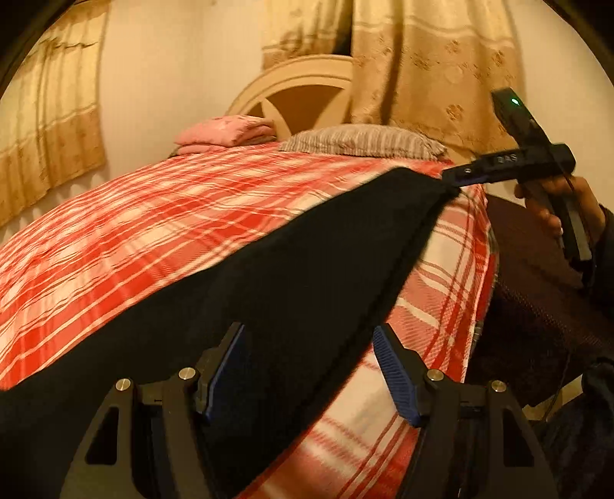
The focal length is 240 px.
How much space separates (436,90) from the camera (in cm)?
69.0

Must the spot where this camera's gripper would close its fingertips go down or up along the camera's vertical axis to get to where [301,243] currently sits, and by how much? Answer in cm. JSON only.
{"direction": "up", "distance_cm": 5.5}

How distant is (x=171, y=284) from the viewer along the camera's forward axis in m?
0.18

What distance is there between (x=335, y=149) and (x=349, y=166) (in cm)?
31.0

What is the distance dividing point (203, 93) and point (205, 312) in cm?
240.1

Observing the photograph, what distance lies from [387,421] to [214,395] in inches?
4.36

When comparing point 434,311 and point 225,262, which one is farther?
point 225,262

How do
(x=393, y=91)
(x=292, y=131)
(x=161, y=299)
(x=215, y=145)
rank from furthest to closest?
(x=292, y=131), (x=215, y=145), (x=393, y=91), (x=161, y=299)

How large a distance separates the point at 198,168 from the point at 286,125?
2.611 ft

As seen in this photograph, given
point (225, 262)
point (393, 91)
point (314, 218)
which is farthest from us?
point (393, 91)

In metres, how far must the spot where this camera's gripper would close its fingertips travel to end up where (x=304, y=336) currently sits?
0.02

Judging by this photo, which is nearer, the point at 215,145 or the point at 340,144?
the point at 340,144

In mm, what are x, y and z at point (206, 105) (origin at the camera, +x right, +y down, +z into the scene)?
(-956, -1483, 1673)

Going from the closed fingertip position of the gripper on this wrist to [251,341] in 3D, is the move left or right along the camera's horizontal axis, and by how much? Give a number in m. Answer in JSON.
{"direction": "left", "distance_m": 0.036}

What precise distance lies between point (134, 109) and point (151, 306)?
2387mm

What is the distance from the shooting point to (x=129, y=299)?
177 millimetres

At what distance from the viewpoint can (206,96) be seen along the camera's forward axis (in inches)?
63.82

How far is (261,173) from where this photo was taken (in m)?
0.57

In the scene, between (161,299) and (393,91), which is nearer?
(161,299)

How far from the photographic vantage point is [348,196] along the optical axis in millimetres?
285

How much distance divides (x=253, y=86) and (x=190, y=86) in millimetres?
1063

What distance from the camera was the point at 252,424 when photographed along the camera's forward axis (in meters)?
0.11

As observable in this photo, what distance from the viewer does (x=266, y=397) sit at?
0.12 m

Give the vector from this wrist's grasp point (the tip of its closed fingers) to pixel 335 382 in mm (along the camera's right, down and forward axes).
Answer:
(17, 39, 3)

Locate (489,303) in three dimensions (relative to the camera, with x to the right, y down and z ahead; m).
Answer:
(0.193, 0.041, 0.196)

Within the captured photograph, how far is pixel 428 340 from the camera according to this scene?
0.16 metres

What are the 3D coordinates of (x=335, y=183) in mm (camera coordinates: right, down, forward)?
(46, -140, 388)
